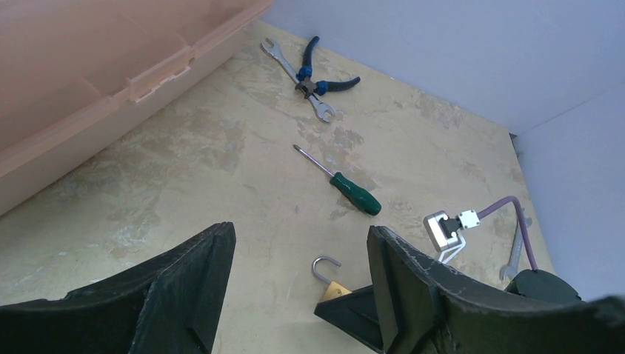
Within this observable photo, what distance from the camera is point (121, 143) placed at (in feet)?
1.169

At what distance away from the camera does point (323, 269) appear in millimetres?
415

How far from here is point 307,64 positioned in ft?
1.745

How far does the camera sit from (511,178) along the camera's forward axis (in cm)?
74.8

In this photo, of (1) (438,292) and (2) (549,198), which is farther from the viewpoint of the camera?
(2) (549,198)

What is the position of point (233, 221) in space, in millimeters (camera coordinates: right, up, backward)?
(-95, -54, -383)

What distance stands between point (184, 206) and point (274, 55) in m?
0.292

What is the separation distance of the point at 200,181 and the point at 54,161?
14.3cm

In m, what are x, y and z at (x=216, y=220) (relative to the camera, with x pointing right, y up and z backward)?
(-0.112, -0.051, -0.374)

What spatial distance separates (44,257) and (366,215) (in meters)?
0.382

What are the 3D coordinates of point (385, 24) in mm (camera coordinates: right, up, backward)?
(129, 271, -562)

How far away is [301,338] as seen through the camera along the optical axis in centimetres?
36.7

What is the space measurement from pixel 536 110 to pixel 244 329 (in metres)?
0.839

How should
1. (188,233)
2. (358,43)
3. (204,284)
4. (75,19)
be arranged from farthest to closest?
(358,43), (188,233), (75,19), (204,284)

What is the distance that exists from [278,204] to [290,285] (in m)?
0.103

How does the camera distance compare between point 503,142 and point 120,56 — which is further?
point 503,142

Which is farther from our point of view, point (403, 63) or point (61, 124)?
point (403, 63)

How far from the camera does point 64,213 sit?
1.004 ft

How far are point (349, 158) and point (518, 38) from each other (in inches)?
16.12

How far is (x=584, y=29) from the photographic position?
576 mm

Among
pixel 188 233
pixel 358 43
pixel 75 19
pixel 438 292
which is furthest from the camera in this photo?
pixel 358 43

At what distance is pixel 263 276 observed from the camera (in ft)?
1.229

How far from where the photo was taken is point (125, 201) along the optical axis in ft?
1.101
